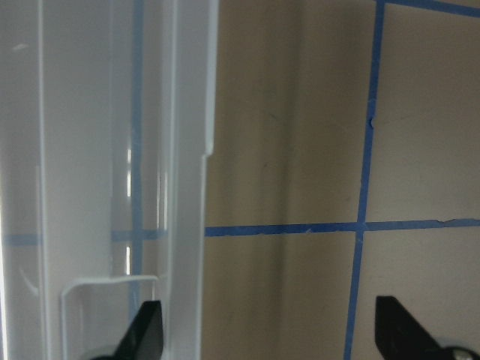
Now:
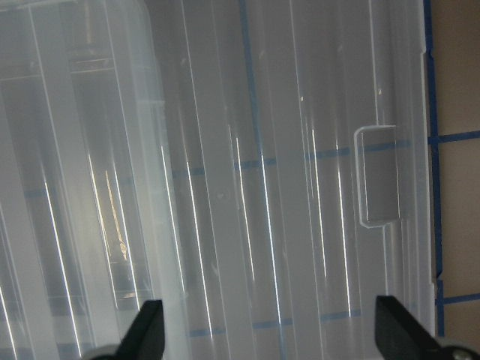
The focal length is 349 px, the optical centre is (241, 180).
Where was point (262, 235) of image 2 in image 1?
hidden
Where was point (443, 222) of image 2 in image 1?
[357, 324]
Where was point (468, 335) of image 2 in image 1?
out of view
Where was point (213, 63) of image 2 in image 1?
[77, 78]
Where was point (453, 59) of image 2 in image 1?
[394, 133]
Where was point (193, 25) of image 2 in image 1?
[51, 14]
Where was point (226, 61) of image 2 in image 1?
[98, 79]
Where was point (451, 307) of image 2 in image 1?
out of view
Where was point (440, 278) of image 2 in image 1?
out of view
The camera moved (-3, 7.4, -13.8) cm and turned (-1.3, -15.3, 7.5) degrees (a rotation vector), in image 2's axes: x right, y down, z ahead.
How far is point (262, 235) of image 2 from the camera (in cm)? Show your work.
Same point in image 1: hidden, so can't triangulate
Estimated depth ≈ 49.5 cm
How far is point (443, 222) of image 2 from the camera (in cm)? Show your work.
Same point in image 1: (357, 324)
Lens distortion: small
With the camera's turn undone = (357, 324) rotated by (1.3, 15.3, -7.5) degrees = (493, 310)
Parallax in y = 310 - 222 = 88 px
Pixels from centre = 310 - 180 = 130 px
Depth = (focal length · move down - pixels from centre · move ahead) / parallax = (349 · 7.4 - 130 · (-13.8)) / 88 = (2582.6 - (-1794)) / 88 = 4376.6 / 88 = 49.7 cm
